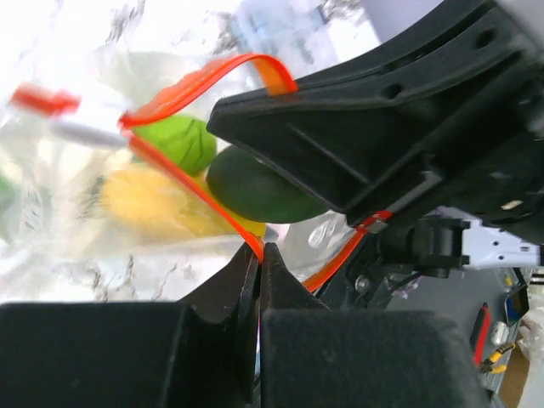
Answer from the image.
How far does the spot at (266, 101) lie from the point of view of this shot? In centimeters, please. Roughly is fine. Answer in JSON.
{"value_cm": 15}
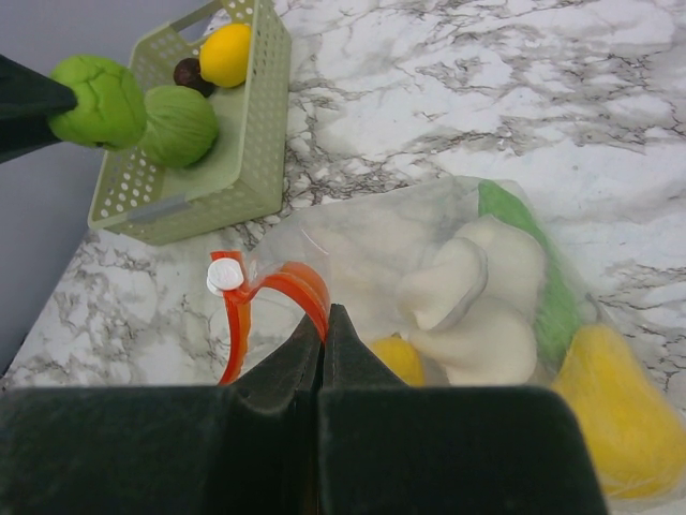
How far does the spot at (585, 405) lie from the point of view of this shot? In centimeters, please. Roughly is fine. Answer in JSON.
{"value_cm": 22}
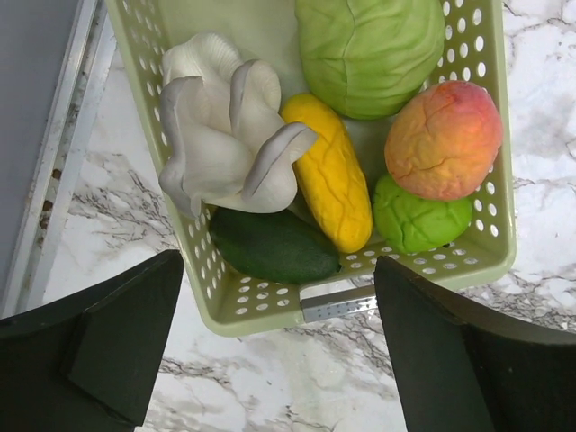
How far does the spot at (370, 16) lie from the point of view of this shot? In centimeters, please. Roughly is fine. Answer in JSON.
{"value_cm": 18}
